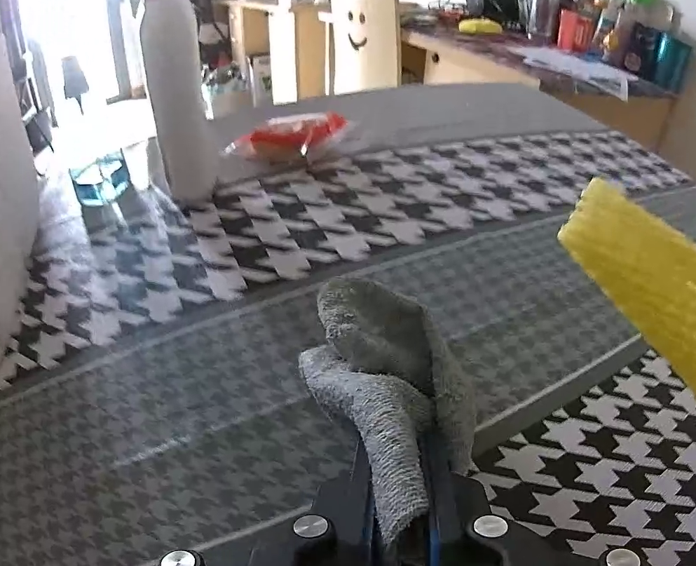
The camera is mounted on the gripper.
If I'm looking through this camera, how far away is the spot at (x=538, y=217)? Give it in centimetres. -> 27.6 centimetres
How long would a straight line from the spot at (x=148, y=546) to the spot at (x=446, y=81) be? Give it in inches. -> 37.3 inches
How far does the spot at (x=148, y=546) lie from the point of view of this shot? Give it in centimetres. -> 12.4 centimetres
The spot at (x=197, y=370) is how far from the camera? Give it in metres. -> 0.185 metres
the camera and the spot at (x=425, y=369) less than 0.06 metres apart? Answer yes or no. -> No
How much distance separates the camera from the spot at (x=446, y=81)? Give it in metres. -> 0.854 metres
